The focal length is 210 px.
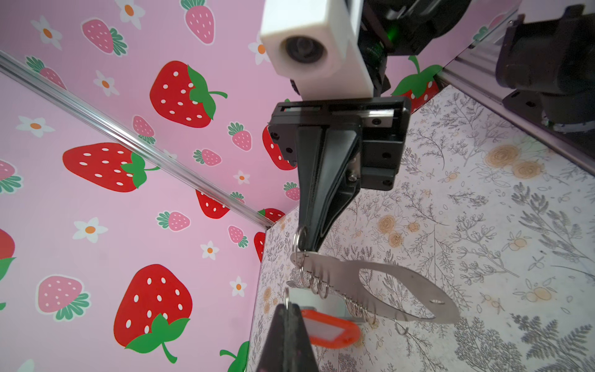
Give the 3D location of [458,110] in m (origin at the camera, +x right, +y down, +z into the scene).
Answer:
(0.351, -0.164, 0.429)

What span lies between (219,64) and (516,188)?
0.634 metres

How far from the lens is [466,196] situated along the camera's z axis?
33.8 centimetres

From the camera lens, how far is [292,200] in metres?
0.827

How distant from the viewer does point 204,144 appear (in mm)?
691

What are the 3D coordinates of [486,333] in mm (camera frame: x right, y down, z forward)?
(238, 154, 249)

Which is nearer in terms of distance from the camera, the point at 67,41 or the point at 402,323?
the point at 402,323

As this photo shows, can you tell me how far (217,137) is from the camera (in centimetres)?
67.2

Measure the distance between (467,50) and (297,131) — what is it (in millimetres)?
598

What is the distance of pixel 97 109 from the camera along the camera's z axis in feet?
2.087

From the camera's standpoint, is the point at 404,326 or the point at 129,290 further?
the point at 129,290

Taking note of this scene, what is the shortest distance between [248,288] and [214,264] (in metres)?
0.140

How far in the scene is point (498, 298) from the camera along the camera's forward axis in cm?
25.5

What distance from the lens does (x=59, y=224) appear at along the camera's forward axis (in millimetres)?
478

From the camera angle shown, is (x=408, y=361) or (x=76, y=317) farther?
(x=76, y=317)

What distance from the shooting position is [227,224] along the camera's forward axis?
31.18 inches

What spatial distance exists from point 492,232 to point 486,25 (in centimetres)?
46.5
